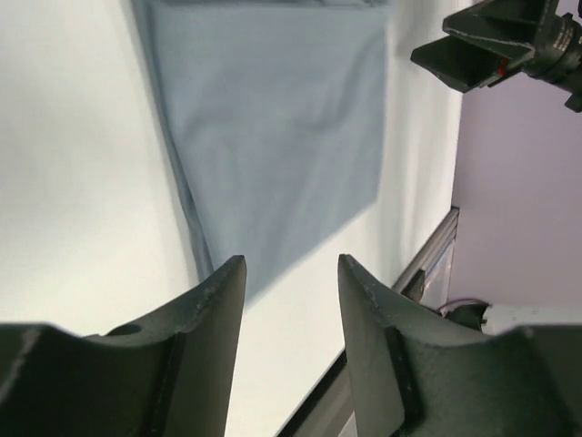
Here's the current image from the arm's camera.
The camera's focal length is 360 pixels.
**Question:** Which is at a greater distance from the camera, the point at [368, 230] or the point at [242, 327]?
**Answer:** the point at [368, 230]

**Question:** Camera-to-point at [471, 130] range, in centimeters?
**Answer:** around 67.4 cm

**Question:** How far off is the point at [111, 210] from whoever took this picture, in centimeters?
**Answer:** around 19.4 cm

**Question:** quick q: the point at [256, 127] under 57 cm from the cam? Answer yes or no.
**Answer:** yes

